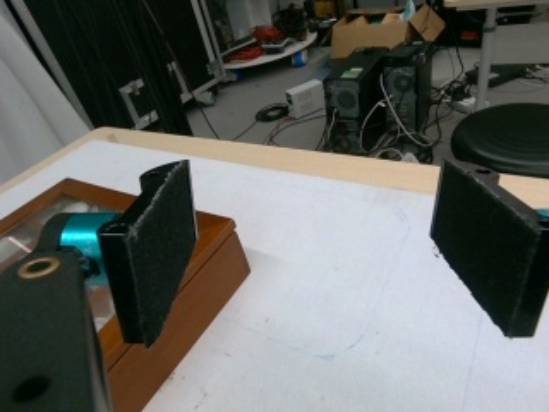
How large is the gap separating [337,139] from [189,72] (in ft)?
3.96

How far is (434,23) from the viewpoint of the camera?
232.5cm

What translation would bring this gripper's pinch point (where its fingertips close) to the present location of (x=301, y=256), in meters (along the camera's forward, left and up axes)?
(0.234, -0.013, -0.041)

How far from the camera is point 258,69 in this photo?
2.95 metres

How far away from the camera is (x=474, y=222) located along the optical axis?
0.09 meters

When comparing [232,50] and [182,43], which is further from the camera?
[232,50]

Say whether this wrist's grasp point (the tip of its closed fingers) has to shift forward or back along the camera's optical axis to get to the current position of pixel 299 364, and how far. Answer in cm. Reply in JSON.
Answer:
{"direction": "forward", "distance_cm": 15.3}

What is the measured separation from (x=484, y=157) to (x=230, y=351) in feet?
2.36

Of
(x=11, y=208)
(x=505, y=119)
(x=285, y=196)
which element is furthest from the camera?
(x=505, y=119)

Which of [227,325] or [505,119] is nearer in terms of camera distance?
[227,325]

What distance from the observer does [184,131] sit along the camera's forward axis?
4.969 ft

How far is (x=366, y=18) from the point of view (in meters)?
2.51

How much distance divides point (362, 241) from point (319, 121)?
1.76 meters

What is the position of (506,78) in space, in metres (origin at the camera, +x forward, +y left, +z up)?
(1.924, -1.231, 0.677)

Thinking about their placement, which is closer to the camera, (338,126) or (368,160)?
(368,160)

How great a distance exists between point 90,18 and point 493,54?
1.77 metres

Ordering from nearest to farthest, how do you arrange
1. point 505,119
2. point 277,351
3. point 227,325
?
point 277,351 < point 227,325 < point 505,119

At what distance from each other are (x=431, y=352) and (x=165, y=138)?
55.0 centimetres

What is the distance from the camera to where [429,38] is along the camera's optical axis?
2255 millimetres

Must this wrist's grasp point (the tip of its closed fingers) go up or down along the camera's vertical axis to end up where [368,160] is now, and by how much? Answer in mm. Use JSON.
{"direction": "up", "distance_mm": 64}

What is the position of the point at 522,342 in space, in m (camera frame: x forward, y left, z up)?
(0.241, -0.164, -0.091)

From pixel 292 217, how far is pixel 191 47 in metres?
2.29

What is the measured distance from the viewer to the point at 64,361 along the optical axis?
0.05 m

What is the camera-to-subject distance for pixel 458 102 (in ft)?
5.89

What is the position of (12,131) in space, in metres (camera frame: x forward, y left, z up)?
(1.582, 1.096, 0.313)

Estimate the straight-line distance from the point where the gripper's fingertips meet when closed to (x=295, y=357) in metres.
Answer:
0.19

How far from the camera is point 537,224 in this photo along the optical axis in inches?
2.85
